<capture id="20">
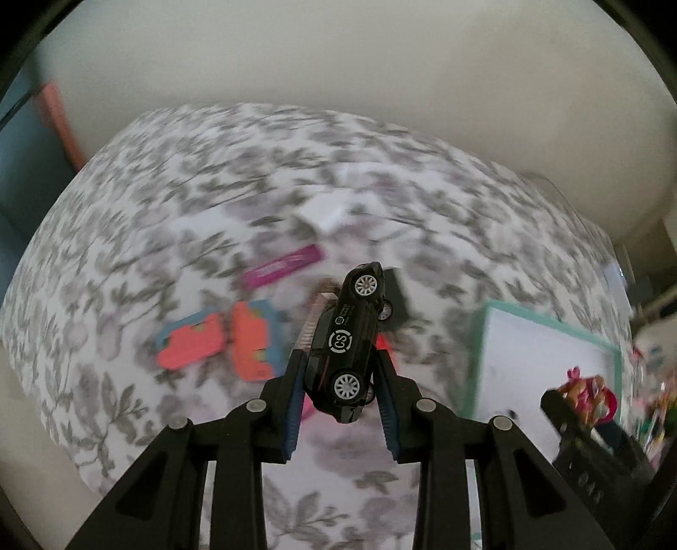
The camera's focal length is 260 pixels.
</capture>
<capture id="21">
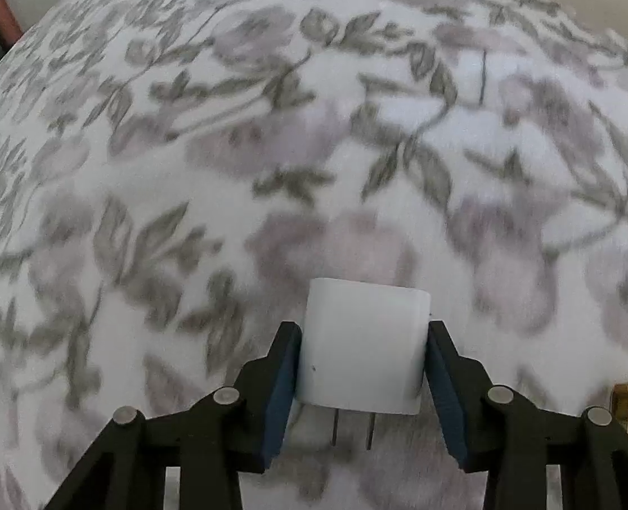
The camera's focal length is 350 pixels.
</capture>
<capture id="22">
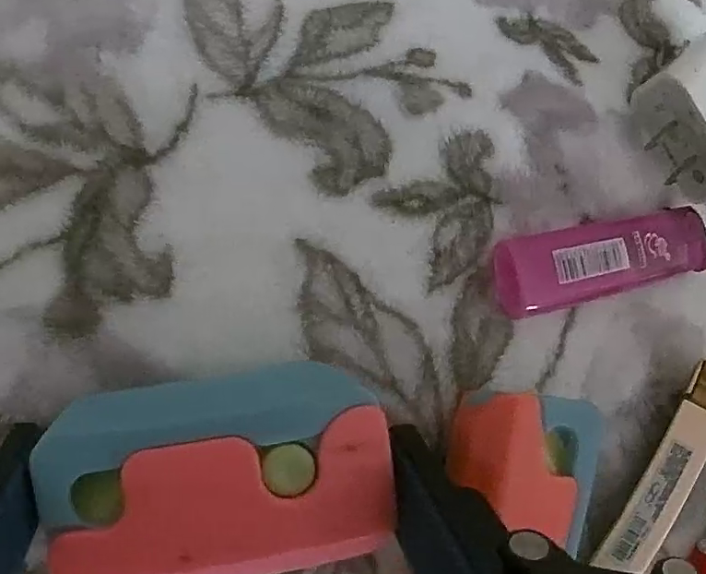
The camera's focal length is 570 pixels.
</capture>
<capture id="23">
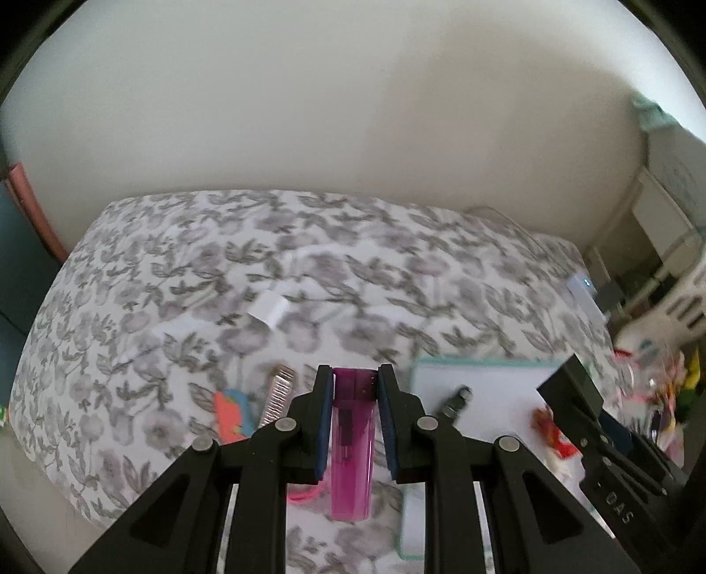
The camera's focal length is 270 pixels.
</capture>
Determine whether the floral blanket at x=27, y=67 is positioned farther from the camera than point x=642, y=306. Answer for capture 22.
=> No.
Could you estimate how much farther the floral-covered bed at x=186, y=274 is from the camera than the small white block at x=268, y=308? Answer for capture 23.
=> Roughly 0.058 m farther from the camera.
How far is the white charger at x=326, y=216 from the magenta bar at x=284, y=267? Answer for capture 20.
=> Roughly 0.068 m.
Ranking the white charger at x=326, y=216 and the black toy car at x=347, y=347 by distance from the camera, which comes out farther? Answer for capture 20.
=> The white charger is farther.
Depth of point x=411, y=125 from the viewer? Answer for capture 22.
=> I'd say 0.141 m.
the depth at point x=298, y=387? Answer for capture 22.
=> The camera is 0.108 m from point x=298, y=387.
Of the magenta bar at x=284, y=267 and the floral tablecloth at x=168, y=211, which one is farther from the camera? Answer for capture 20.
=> The floral tablecloth is the more distant one.
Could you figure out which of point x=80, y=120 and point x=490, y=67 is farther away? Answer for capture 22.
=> point x=490, y=67
